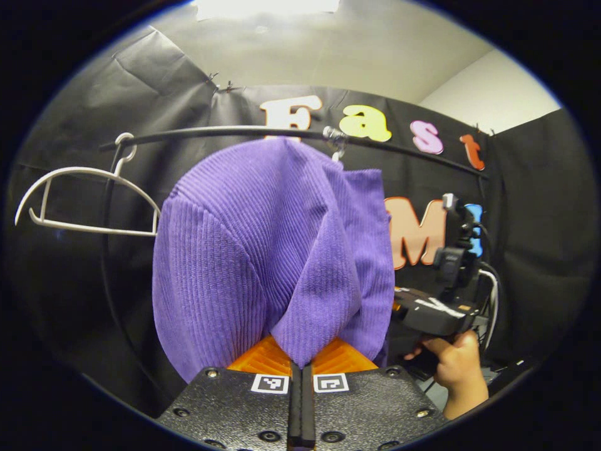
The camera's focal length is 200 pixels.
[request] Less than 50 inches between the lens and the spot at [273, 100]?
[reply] yes
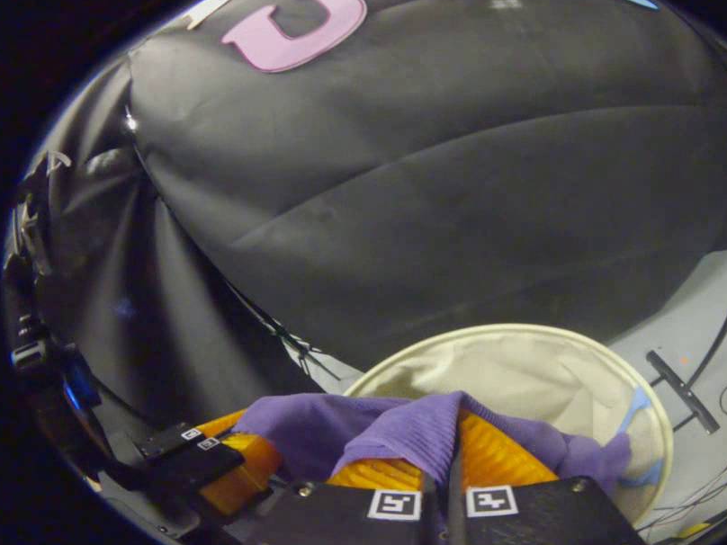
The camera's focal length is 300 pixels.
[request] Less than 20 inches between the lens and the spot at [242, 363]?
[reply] no
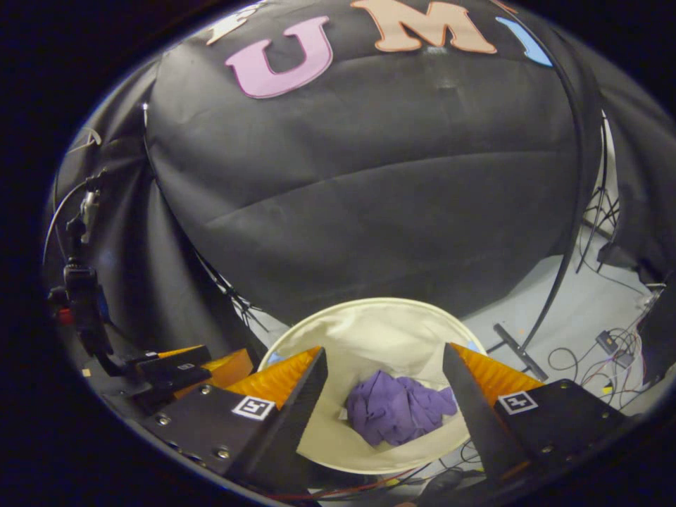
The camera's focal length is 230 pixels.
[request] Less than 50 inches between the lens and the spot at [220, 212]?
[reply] yes
